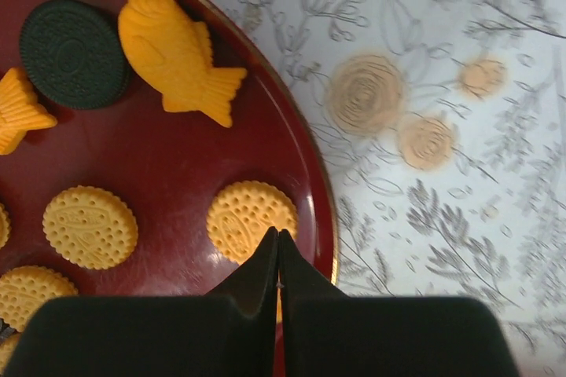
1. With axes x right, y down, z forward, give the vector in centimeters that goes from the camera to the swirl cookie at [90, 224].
[-10.3, 1.7, 17.7]
